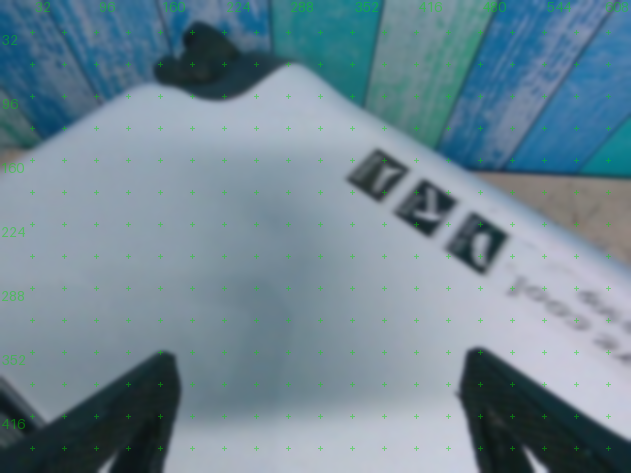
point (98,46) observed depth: 14.0 inches
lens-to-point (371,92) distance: 15.5 inches
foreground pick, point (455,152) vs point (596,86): point (596,86)
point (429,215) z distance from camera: 7.0 inches
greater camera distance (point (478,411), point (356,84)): point (356,84)
